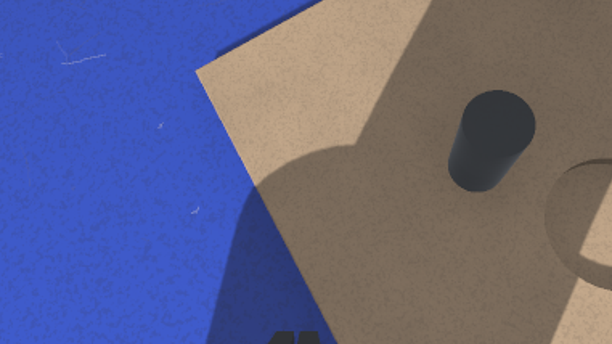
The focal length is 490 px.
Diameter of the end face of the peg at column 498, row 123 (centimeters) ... 2 centimeters
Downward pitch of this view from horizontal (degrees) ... 71°
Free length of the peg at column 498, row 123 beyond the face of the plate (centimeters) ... 4 centimeters
